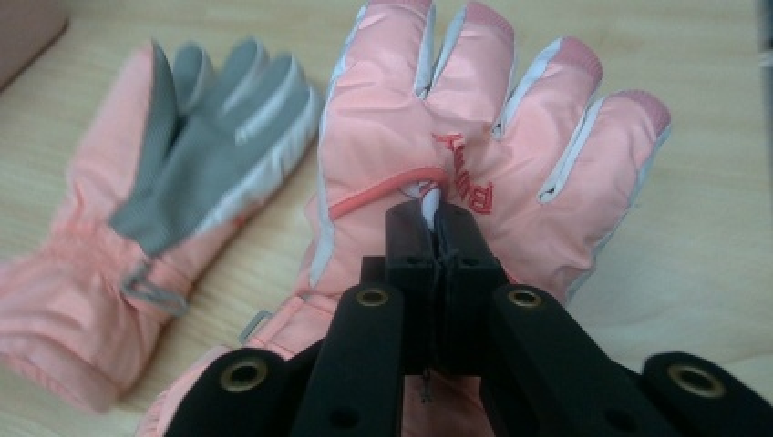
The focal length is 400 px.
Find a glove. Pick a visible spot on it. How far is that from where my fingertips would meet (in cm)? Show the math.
Where the fingertips would meet: pixel (417, 241), depth ≈ 11.2 cm
Glove: pixel (192, 150), depth ≈ 20.2 cm
Ahead = object depth - fingertip depth = 20.2 - 11.2 = 9.0 cm
Right of the fingertips ≈ -10.8 cm
Down from the fingertips ≈ -4.1 cm
Distance = sqrt(ahead^2 + right^2 + down^2) = sqrt(9.0^2 + (-10.8)^2 + (-4.1)^2) = 14.6 cm
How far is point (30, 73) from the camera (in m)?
0.327
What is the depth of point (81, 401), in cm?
15.6
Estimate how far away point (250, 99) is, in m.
0.230
